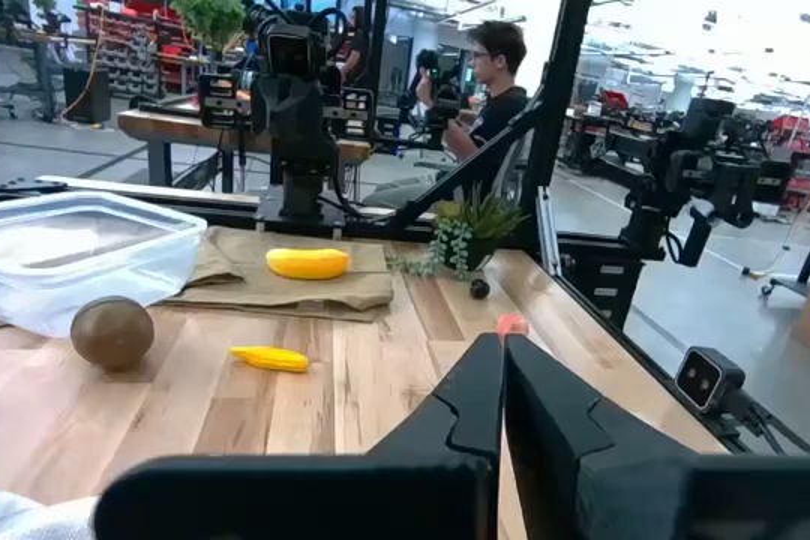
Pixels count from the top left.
- Give the distance from the end effector fingertips to the brown kiwi-like ball located at x=113, y=329. Tell me briefly.
- That's about 37.1 cm.
- Tell me how far into the scene the yellow toy banana located at x=263, y=357 sits, measured from the camera. Tell me briefly.
- 39.9 cm or so.
- Compute the lateral displacement of the yellow toy banana located at x=263, y=357 from the center of the fingertips. Tell me briefly.
- Should be 17.7 cm to the left.
